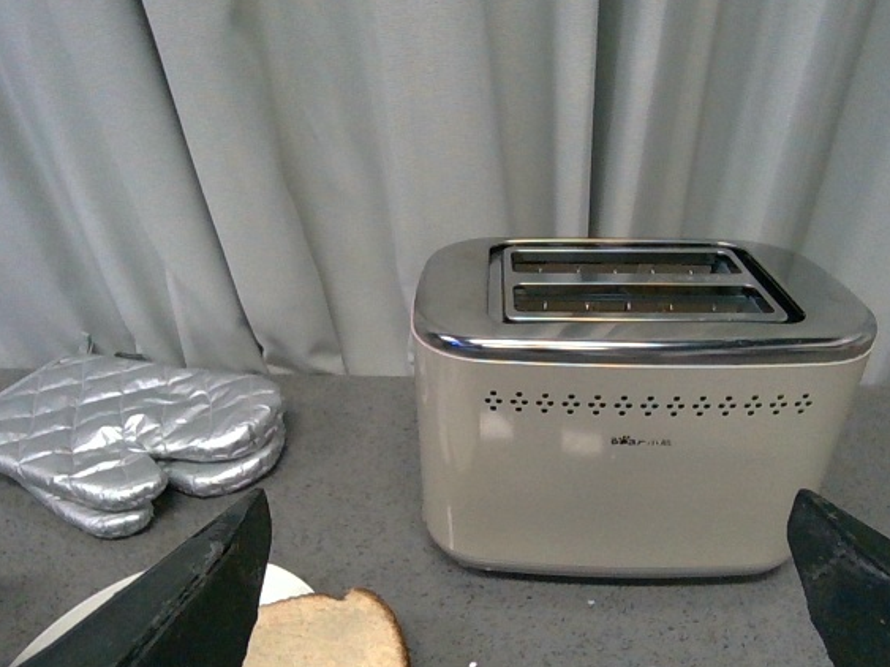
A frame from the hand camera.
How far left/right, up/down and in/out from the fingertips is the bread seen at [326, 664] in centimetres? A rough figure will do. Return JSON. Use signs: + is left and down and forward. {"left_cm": 8, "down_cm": 23, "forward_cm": 13}
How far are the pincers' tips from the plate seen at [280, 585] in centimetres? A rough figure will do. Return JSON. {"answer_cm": 34}
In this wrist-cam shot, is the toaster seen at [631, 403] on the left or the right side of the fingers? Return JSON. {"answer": "right"}
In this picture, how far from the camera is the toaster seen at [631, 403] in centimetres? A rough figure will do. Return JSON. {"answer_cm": 33}
